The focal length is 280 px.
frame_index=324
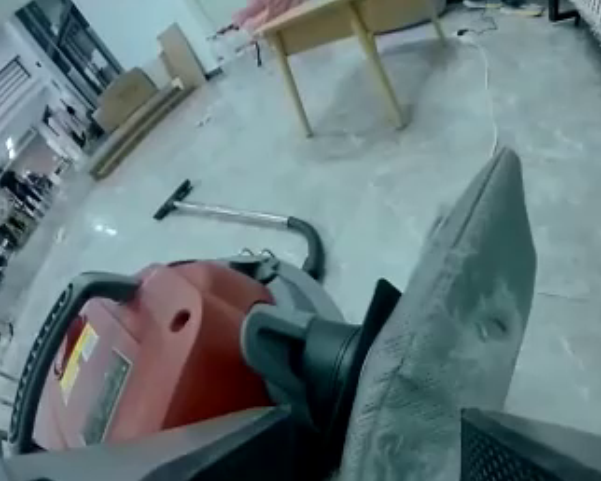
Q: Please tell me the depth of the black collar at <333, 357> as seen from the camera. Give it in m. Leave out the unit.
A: 0.121
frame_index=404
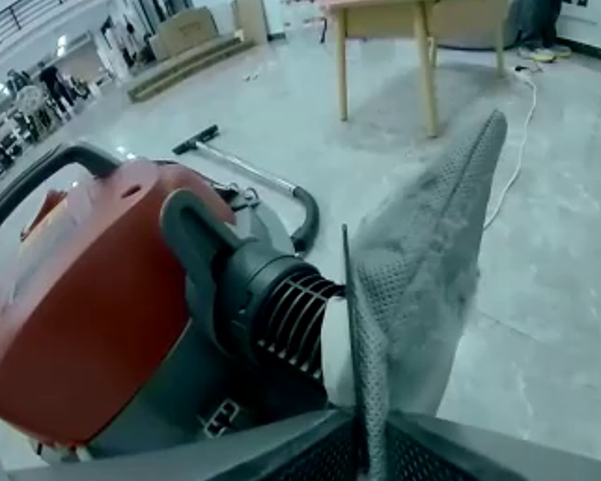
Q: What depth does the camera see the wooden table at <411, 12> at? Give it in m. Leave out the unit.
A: 0.663
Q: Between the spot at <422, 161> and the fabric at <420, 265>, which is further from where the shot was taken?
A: spot at <422, 161>
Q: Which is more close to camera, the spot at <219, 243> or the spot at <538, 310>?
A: spot at <219, 243>
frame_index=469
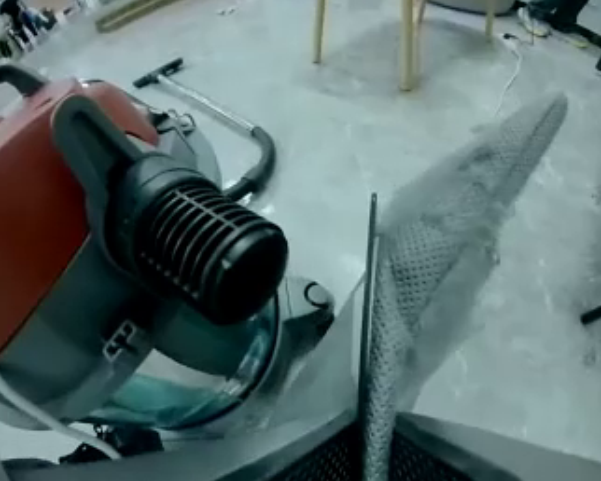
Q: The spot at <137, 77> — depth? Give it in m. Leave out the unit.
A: 1.388
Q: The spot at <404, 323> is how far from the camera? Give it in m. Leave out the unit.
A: 0.093
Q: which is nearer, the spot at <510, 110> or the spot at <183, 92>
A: spot at <510, 110>
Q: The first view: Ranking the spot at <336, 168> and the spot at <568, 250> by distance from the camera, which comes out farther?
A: spot at <336, 168>
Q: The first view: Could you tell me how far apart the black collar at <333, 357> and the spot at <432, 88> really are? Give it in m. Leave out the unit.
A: 1.211
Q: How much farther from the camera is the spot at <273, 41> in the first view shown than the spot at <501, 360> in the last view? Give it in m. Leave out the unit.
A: 0.529
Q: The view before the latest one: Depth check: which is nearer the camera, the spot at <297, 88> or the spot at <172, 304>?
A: spot at <172, 304>
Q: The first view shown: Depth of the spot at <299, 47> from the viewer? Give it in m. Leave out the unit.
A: 0.892
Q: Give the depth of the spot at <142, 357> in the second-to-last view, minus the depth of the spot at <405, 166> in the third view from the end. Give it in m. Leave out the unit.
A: -0.645
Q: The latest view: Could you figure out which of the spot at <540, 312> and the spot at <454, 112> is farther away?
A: spot at <454, 112>
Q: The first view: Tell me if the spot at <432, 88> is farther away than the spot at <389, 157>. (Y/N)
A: Y
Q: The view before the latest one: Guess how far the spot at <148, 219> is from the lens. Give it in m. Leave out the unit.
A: 0.133
